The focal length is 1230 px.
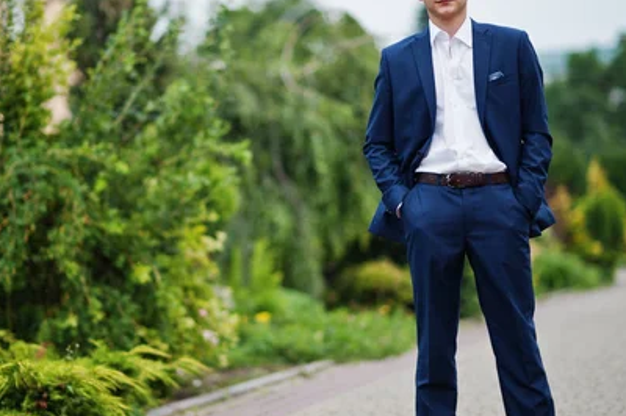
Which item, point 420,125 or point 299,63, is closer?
point 420,125

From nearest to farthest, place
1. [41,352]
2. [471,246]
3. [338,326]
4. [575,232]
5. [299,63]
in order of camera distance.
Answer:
[471,246] → [41,352] → [338,326] → [299,63] → [575,232]

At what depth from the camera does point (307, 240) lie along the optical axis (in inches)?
611

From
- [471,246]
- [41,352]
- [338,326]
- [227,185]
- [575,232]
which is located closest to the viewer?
[471,246]

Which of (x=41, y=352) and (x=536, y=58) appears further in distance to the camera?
(x=41, y=352)

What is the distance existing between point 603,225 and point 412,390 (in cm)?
2159

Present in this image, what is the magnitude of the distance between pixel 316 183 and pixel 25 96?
7.80 meters

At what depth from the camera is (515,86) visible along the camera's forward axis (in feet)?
17.2

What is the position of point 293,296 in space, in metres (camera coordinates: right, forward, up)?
(-0.23, 14.73, -1.05)

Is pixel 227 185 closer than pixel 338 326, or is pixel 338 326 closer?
pixel 227 185

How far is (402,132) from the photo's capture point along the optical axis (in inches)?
210

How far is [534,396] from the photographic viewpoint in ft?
17.0

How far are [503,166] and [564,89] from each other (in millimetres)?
74409

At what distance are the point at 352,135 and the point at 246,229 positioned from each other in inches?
84.8

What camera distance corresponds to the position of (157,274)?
336 inches

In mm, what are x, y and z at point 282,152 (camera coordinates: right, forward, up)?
(-392, 15860, 714)

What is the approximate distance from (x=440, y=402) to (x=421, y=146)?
43.2 inches

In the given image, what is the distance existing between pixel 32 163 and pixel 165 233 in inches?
46.8

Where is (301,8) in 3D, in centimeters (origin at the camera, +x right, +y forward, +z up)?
(-18, 1883, 304)

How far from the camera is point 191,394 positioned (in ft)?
30.0

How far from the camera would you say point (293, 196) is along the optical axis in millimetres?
15655

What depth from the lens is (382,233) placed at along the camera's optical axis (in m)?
5.45

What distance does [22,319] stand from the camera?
8.40m
